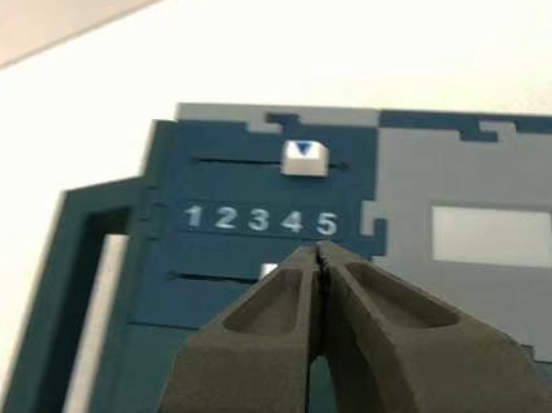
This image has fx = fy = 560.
The camera sees the top slider near 302,157 at a depth of 24.0cm.
From where the picture was taken, pixel 520,40 is about 36.7cm away.
Between pixel 392,177 and pixel 413,307, the more distant from the lens is pixel 392,177.
